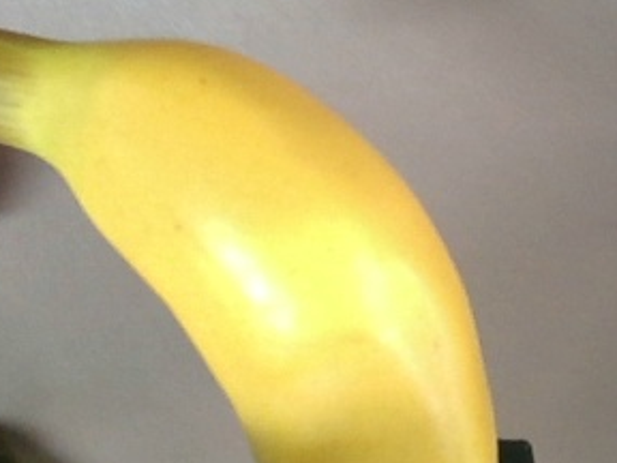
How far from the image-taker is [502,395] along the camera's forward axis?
319mm

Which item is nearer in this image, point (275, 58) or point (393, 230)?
point (393, 230)

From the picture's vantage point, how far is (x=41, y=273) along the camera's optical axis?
34.0 centimetres

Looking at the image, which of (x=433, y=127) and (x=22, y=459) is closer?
(x=433, y=127)

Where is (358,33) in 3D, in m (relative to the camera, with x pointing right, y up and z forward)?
(0.017, 0.067, 0.281)

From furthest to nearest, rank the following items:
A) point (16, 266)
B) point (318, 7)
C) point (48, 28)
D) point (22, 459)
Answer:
point (22, 459) → point (16, 266) → point (48, 28) → point (318, 7)

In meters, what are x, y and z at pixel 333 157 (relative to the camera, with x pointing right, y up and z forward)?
(0.004, 0.011, 0.123)

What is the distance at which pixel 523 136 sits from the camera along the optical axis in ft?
0.92

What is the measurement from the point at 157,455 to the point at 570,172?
20.5cm

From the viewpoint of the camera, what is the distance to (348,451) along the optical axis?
0.12m

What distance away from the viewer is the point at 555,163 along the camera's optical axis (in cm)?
28.2

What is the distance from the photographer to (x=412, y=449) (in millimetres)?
120

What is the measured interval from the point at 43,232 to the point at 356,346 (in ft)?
0.79

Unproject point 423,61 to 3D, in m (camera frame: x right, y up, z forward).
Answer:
(0.039, 0.058, 0.280)

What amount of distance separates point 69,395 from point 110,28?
0.493 ft

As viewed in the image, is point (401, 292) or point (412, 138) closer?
point (401, 292)

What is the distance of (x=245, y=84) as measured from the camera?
127 mm

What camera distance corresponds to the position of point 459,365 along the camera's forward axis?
0.12 m

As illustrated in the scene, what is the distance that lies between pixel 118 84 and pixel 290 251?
0.118ft

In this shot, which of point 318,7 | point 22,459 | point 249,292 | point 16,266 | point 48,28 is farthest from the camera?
point 22,459

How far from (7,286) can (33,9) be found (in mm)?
108

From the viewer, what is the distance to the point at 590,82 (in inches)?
10.62

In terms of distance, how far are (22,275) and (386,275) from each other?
0.831 ft
